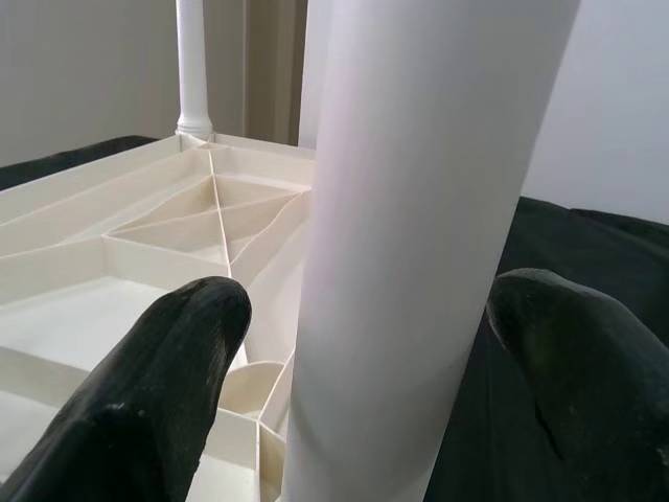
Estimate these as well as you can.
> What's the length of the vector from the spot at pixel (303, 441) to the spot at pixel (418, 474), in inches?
From the spot at pixel (303, 441) to the spot at pixel (418, 474) it is 1.1 inches.
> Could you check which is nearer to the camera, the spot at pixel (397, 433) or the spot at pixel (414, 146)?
Of the spot at pixel (397, 433) and the spot at pixel (414, 146), the shallower in depth is the spot at pixel (414, 146).
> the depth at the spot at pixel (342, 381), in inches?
The spot at pixel (342, 381) appears at a camera distance of 3.2 inches.
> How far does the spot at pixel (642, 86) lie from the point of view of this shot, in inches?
The camera is separated from the spot at pixel (642, 86) by 17.7 inches.
